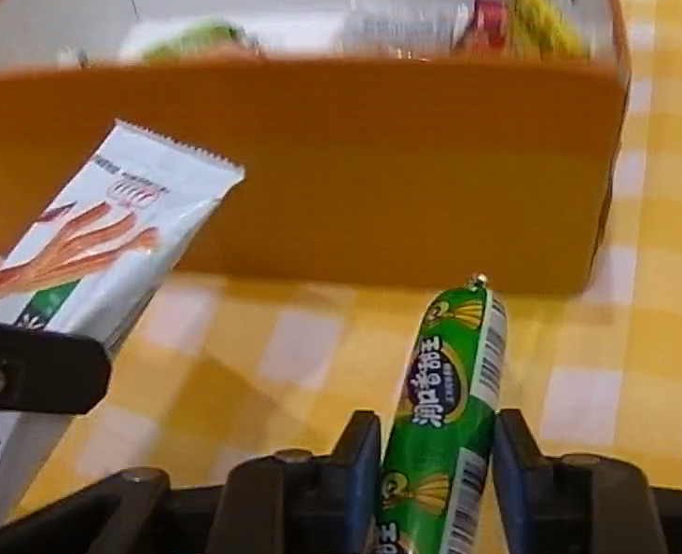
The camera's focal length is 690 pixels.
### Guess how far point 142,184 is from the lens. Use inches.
about 6.8in

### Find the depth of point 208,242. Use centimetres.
about 28.6cm

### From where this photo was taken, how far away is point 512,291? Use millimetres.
about 273mm

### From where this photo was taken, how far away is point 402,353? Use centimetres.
about 27.0cm

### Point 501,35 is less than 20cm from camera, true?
no

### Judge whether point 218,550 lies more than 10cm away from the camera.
no

